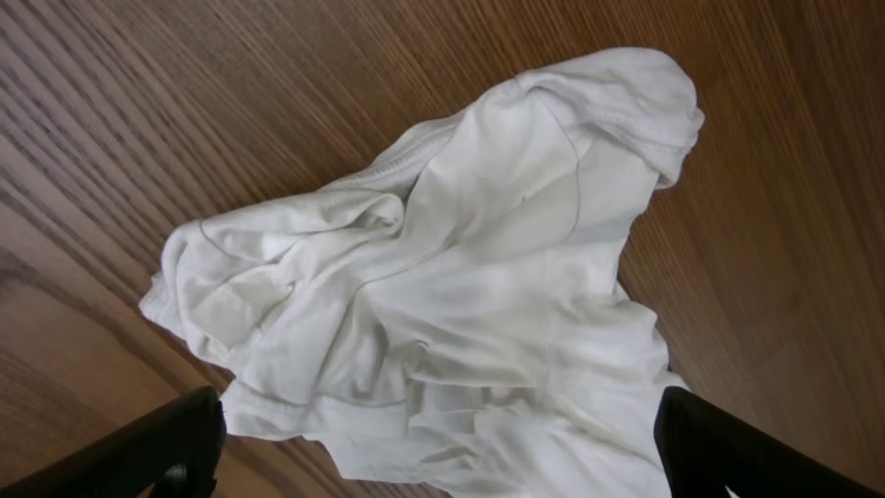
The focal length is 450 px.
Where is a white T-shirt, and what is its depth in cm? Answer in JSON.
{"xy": [416, 317], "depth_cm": 23.4}
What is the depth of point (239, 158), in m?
0.203
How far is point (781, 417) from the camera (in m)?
0.338
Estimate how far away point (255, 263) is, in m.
0.207
